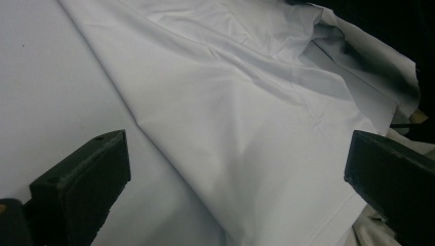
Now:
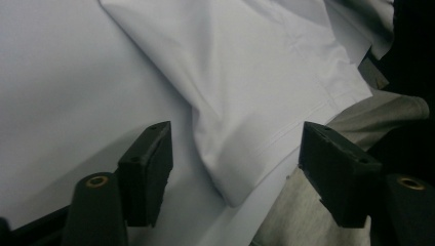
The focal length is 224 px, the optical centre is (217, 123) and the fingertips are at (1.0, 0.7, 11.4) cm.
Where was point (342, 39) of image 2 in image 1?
[366, 107]
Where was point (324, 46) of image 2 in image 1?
[348, 121]
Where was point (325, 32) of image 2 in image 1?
[348, 106]
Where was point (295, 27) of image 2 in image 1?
[318, 106]
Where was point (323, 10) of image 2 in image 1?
[343, 85]
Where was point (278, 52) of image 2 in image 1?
[303, 138]
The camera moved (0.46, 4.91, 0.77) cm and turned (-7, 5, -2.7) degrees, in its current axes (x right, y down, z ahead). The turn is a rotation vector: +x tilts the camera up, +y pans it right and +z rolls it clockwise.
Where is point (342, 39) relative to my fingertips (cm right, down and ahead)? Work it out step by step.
In image 1: (366, 107)
Lens distortion: small
Corrected for the turn = (366, 107) rotated by (7, -5, 2.7) degrees = (342, 87)
Disparity in y = 87 − 39 = 48 px
Pixels from centre = 87 − 123 = -36 px
Depth = (focal length × move down − pixels from centre × move ahead) / disparity = (224 × 4.91 − (-36) × 0.77) / 48 = (1099.84 − (-27.72)) / 48 = 1127.56 / 48 = 23.5 cm
Right of the camera = (x − centre x) × depth / focal length = (342 − 217) × 23.5 / 224 = 13.1 cm
Down from the camera = (y − centre y) × depth / focal length = (39 − 123) × 23.5 / 224 = -8.8 cm
Offset = (right, down, depth) − fingertips = (13.1, -8.8, 23.5) − (1.0, 0.7, 11.4) = (12.1, -9.5, 12.1) cm
Is that point where the fingertips would close? no
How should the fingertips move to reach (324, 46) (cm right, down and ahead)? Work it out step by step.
In image 1: (348, 121)
Lens distortion: small
Corrected for the turn = (348, 121) rotated by (7, -5, 2.7) degrees = (324, 100)
Disparity in y = 100 − 46 = 54 px
Pixels from centre = 100 − 123 = -23 px
Depth = (focal length × move down − pixels from centre × move ahead) / disparity = (224 × 4.91 − (-23) × 0.77) / 54 = (1099.84 − (-17.71)) / 54 = 1117.55 / 54 = 20.7 cm
Right of the camera = (x − centre x) × depth / focal length = (324 − 217) × 20.7 / 224 = 9.9 cm
Down from the camera = (y − centre y) × depth / focal length = (46 − 123) × 20.7 / 224 = -7.1 cm
Offset = (right, down, depth) − fingertips = (9.9, -7.1, 20.7) − (1.0, 0.7, 11.4) = (8.9, -7.8, 9.3) cm
Is that point where the fingertips would close? no
